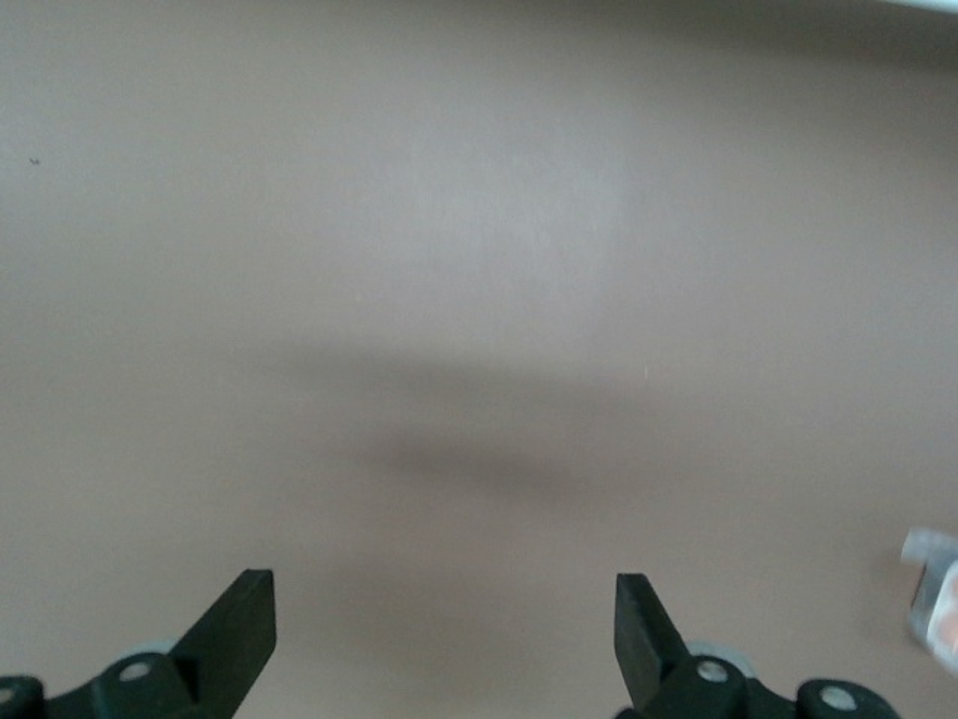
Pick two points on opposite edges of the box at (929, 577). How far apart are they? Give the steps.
Real size ≈ 11.7 cm
Endpoints: (929, 529), (929, 652)
Size in pixels = 652 - 529 = 123 px
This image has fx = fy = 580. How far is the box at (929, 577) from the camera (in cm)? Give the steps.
Distance = focal length · real size / size in pixels = 580 · 11.7 / 123 = 55.2 cm
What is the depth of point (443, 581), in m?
0.58
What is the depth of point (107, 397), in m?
0.55
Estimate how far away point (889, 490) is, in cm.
55.9
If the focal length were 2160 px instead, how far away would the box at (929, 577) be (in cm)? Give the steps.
Distance = focal length · real size / size in pixels = 2160 · 11.7 / 123 = 205.5 cm
